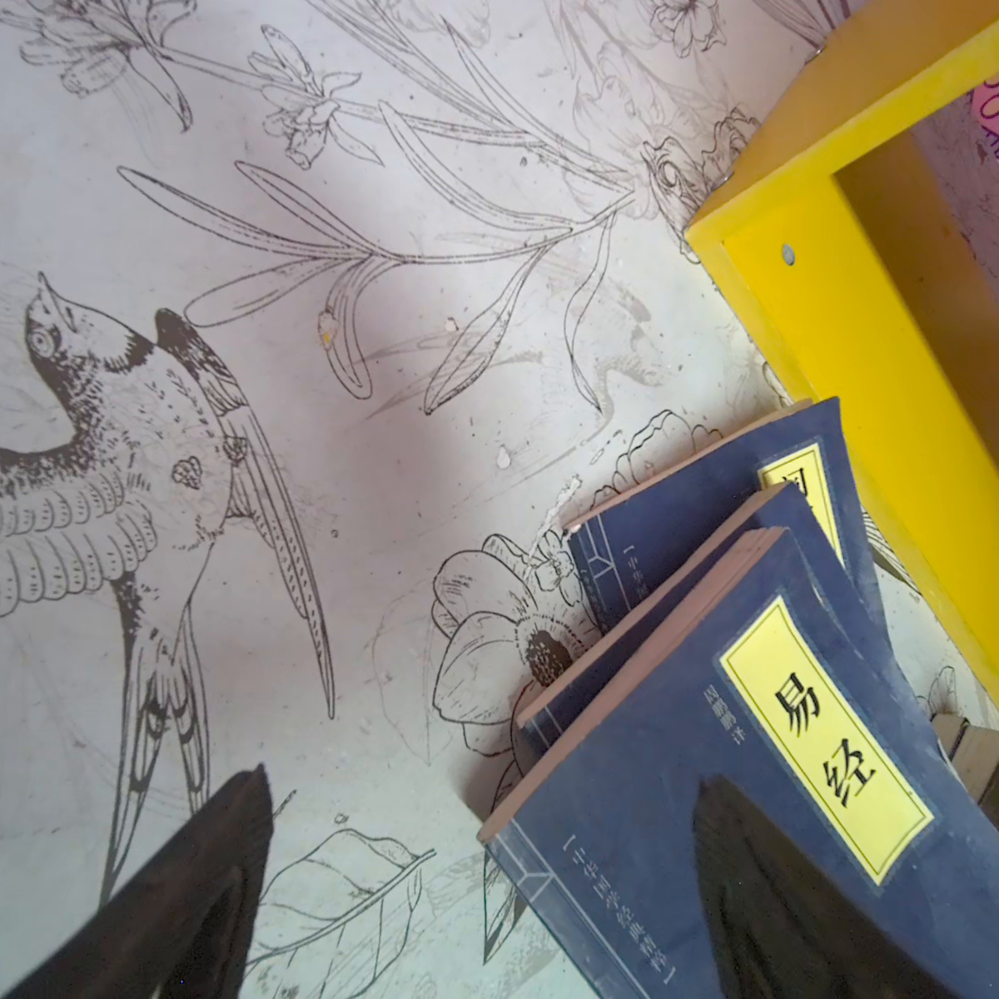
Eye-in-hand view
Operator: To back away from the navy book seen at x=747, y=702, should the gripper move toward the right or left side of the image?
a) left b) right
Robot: a) left
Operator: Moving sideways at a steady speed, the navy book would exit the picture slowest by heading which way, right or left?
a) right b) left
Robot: b) left
